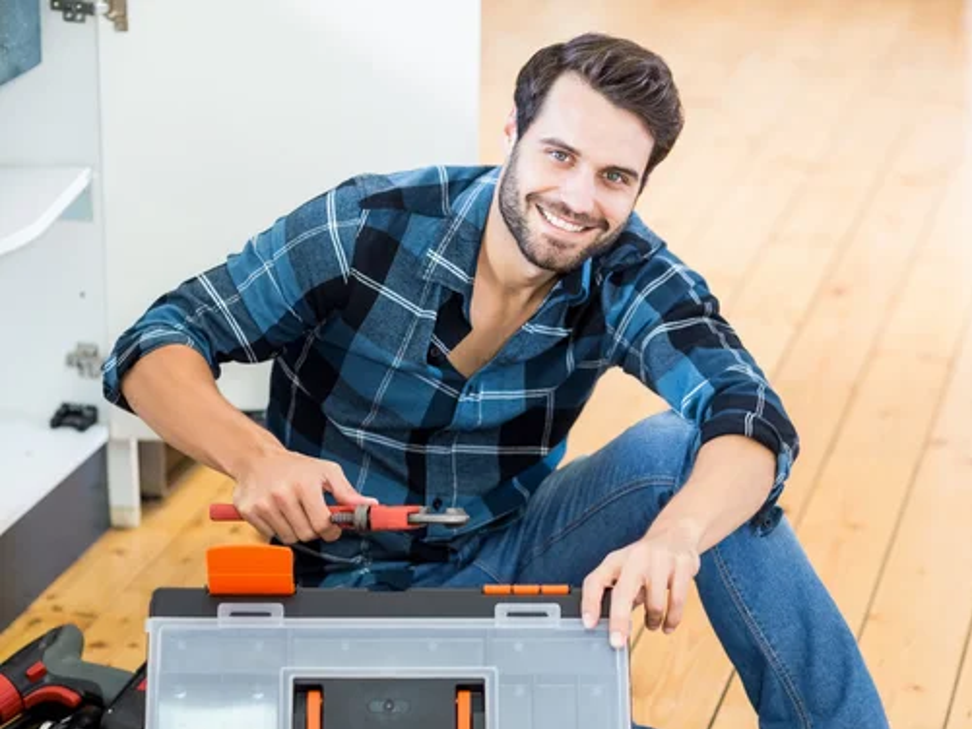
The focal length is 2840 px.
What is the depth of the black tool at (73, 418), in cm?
358.9
